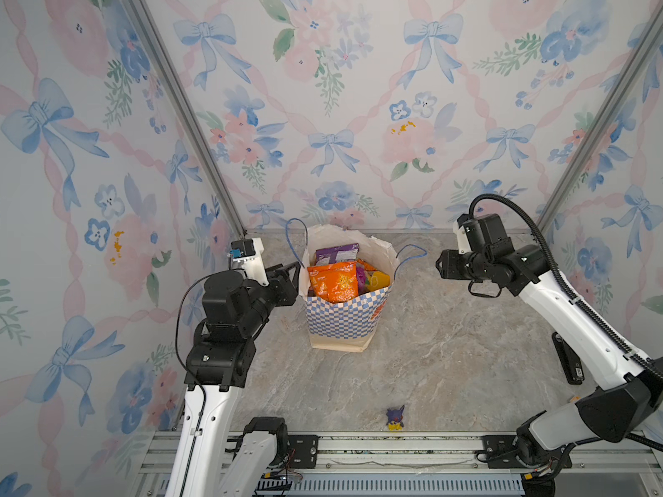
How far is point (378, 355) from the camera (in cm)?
91.3
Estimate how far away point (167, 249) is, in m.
0.832
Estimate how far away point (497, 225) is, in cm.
56.9
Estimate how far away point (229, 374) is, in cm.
44.2
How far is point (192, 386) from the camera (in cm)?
43.6
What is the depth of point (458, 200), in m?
1.163
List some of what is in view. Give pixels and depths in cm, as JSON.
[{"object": "purple toy figure", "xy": [394, 417], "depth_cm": 75.9}]
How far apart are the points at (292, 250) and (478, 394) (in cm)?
62.8
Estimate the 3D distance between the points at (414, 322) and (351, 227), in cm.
48.8
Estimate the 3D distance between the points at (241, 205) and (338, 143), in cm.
45.4
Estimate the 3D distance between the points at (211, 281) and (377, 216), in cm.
81.9
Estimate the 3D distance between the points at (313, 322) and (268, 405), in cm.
26.2
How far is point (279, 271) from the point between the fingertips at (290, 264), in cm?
8.5
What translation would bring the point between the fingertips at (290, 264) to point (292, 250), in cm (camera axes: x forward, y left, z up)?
8.2, 1.7, 3.4
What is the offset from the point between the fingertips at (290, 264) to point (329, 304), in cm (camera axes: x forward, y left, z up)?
5.0, -7.8, -9.3
